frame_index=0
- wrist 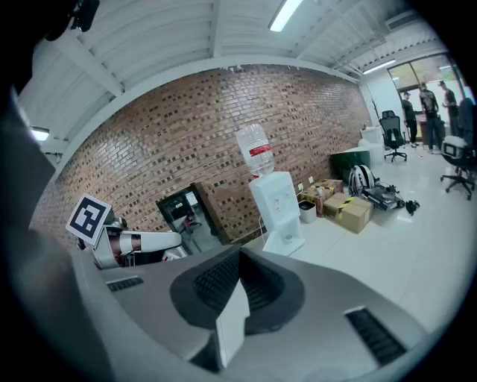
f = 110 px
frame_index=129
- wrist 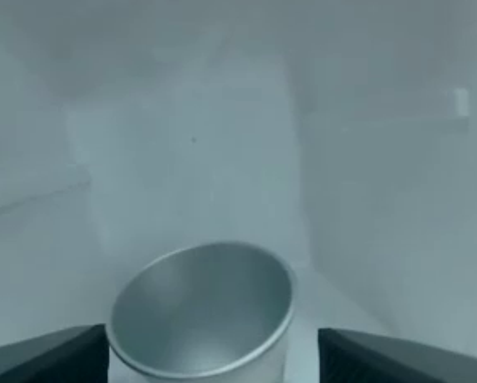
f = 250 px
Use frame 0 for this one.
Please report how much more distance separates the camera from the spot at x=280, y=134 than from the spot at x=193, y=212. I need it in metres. 0.513
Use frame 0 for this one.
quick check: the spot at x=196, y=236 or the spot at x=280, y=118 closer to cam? spot at x=196, y=236
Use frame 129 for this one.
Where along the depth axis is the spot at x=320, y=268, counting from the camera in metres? 0.215
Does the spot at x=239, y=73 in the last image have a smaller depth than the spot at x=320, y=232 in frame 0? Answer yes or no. Yes
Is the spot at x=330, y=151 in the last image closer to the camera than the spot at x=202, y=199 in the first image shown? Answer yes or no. Yes
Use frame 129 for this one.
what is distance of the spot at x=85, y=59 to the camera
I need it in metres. 0.171
